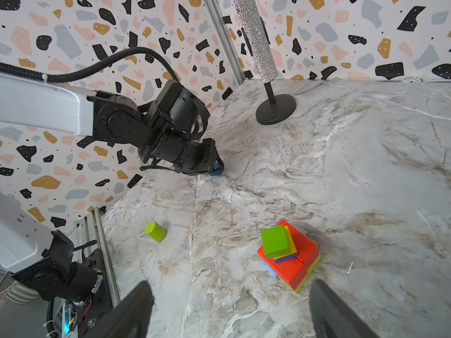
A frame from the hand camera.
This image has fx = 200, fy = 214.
Prompt: Using a camera-centered coordinate system with x forward, y left, z up, where is the lime cylinder, in cm?
Response: (43.6, 16.5, -11.2)

